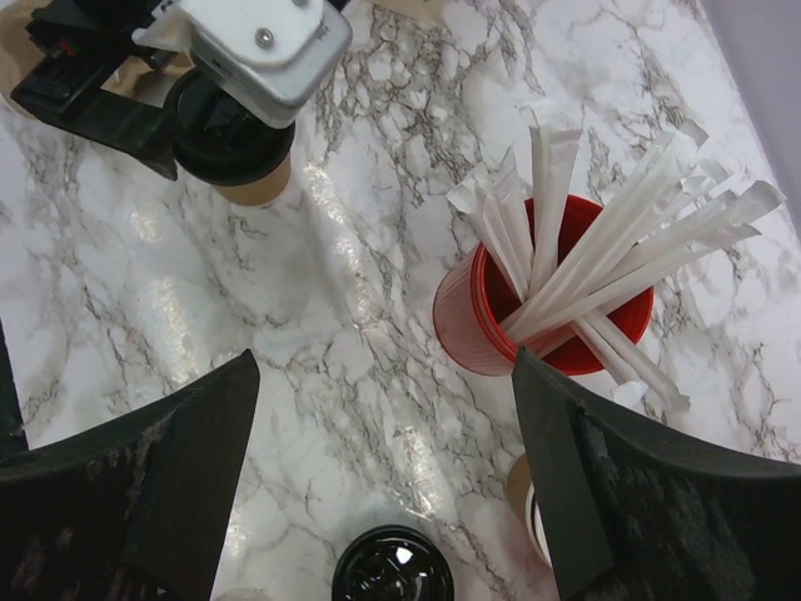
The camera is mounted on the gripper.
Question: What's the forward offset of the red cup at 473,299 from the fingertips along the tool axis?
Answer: About 10.8 cm, forward only.

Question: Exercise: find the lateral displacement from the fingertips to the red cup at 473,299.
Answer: Probably 4.8 cm right.

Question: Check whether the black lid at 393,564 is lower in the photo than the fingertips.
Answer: Yes.

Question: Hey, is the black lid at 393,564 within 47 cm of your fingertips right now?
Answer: yes

